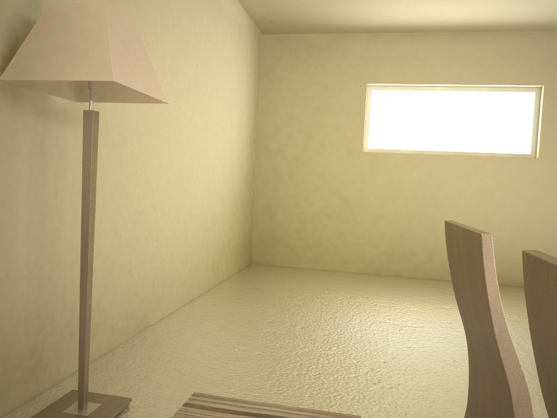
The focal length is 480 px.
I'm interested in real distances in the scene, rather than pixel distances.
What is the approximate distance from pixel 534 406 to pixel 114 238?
2.52m

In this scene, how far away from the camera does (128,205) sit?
3.09 meters

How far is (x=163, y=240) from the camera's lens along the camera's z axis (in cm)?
365

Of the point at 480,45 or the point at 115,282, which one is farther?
the point at 480,45

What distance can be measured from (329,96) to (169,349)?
4033 mm

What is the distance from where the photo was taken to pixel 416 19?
540cm

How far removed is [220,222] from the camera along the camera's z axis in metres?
4.98

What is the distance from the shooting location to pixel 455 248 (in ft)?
3.63

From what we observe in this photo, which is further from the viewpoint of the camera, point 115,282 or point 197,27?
point 197,27

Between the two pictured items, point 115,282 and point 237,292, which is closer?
point 115,282

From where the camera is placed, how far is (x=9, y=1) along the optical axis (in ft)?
6.61

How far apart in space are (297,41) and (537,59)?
2845mm

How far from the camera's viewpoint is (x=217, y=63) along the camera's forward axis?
15.1 feet

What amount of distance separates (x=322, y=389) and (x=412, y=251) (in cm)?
371

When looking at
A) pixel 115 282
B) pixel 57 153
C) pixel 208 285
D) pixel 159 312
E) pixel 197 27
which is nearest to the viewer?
pixel 57 153

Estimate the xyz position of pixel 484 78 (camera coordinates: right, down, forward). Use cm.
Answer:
(244, -155, 573)

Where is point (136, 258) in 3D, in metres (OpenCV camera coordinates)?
(-0.96, 0.33, 3.24)

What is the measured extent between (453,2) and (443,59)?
1.00 metres

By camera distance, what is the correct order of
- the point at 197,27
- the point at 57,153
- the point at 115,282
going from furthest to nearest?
the point at 197,27, the point at 115,282, the point at 57,153

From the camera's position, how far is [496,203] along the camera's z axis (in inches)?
227

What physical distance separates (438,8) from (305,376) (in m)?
4.12

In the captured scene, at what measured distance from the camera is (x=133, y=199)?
3.15 metres

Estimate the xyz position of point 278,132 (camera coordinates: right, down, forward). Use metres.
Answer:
(0.00, -0.99, 6.24)
